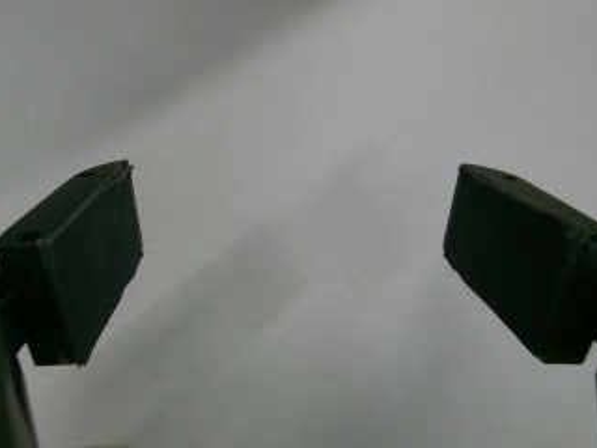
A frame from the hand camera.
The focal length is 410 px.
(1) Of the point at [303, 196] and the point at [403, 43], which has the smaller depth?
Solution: The point at [303, 196].
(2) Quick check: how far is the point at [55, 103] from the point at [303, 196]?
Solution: 4.2 in.
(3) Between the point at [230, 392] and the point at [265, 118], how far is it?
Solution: 4.0 in.
